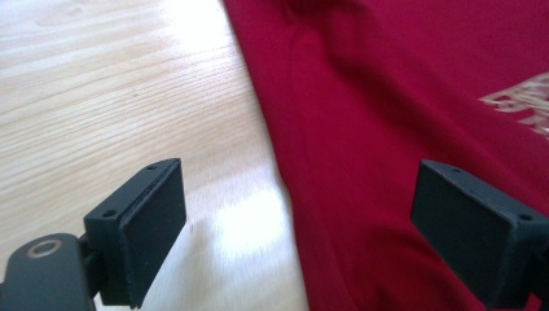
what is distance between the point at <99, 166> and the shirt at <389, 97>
14.9 cm

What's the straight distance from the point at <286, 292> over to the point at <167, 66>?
13.7 cm

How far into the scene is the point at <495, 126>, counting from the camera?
13.9 cm

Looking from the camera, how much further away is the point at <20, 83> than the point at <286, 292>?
4.5 cm

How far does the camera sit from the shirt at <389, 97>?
15.1 cm

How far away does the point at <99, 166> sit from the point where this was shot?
13.1 cm

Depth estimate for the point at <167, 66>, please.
16.4 cm

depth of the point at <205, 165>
13.3 cm

